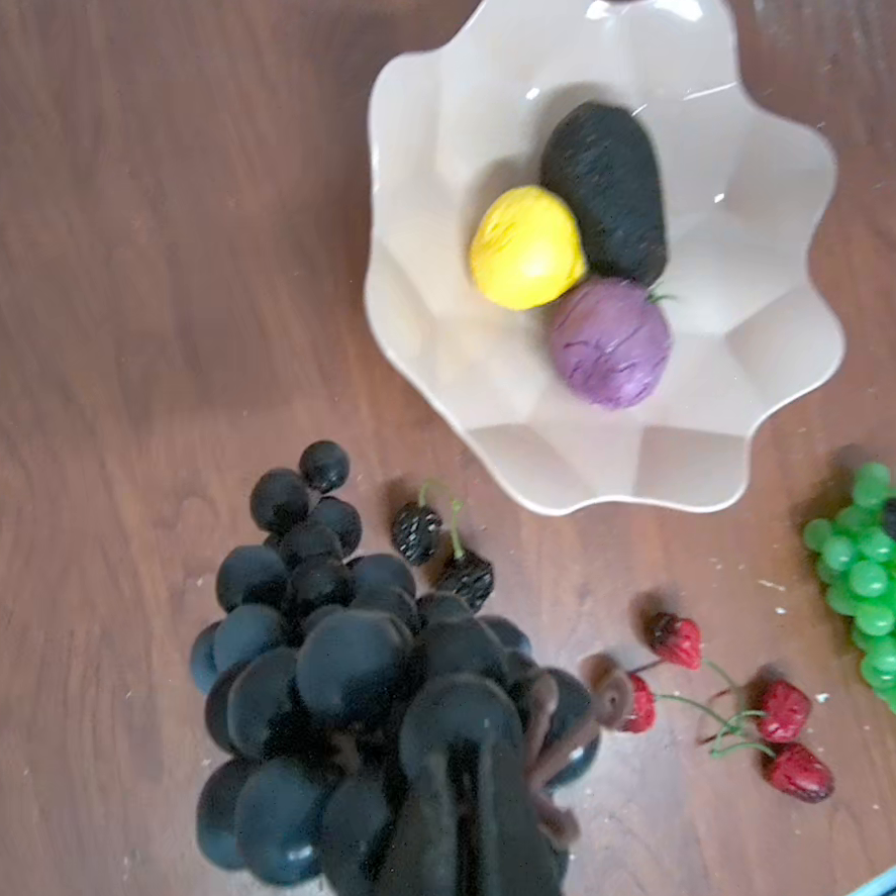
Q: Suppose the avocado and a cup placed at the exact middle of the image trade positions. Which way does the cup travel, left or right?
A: right
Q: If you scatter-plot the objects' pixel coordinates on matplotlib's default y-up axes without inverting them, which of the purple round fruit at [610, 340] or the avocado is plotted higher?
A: the purple round fruit
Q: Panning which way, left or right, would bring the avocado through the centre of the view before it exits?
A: right
